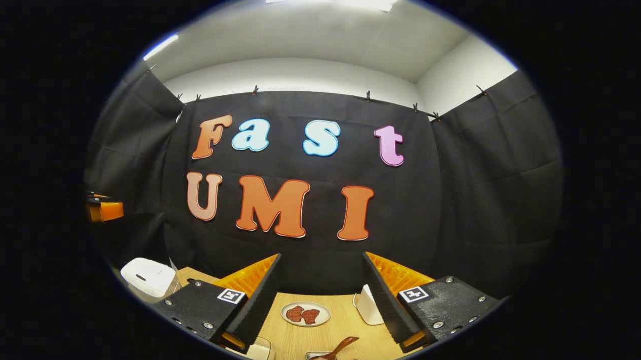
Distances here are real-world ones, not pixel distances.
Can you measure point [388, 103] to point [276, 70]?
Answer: Around 152.3 centimeters, point to point.
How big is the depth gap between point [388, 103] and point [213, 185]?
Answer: About 23.9 centimeters further away.
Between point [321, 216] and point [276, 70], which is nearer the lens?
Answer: Point [321, 216] is closer.
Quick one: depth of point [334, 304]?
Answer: Point [334, 304] sits about 54.4 centimeters away.
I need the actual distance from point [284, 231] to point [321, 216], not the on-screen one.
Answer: ~20.1 centimeters
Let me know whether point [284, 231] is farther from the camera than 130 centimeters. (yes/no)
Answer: No
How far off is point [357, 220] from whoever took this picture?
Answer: About 76.8 centimeters from the camera.
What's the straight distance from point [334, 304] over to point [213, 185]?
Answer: They're about 91.9 centimeters apart.
